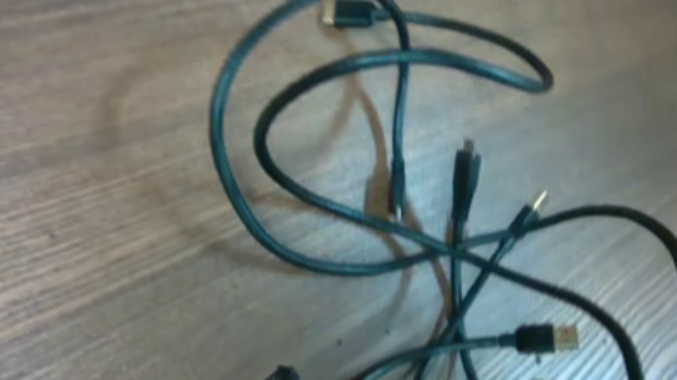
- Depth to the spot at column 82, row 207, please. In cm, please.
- ~23 cm
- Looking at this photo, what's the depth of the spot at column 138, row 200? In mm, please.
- ~240 mm
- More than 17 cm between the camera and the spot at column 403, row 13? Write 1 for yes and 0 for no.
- 1
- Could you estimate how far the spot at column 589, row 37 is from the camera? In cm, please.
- ~44 cm
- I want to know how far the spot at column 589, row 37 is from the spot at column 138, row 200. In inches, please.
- ~15 in
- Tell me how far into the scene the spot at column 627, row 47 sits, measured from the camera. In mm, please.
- ~466 mm
